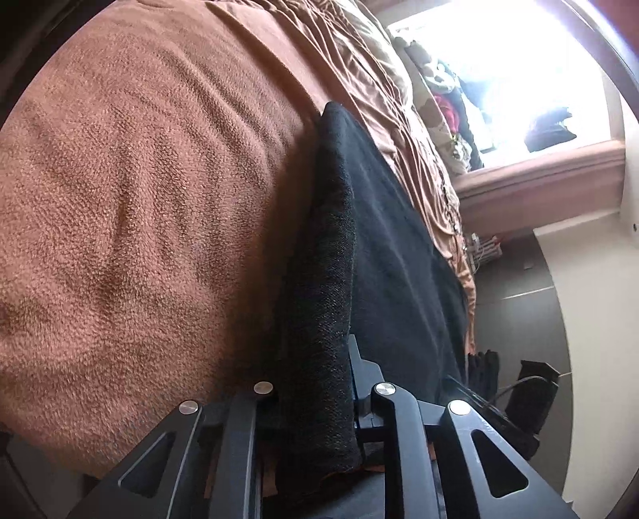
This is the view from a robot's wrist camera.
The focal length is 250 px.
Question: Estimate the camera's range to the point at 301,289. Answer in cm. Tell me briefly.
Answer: The camera is separated from the point at 301,289 by 10.6 cm.

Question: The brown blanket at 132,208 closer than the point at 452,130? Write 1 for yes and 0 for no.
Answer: 1

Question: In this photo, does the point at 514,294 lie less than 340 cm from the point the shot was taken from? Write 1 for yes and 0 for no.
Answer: 1

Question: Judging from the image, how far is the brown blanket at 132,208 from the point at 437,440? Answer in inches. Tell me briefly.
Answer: The estimated distance from the point at 437,440 to the brown blanket at 132,208 is 5.4 in.

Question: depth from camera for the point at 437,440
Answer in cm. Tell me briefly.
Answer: The point at 437,440 has a depth from the camera of 6.2 cm.

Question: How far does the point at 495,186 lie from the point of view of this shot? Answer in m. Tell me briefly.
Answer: The estimated depth of the point at 495,186 from the camera is 1.388 m.

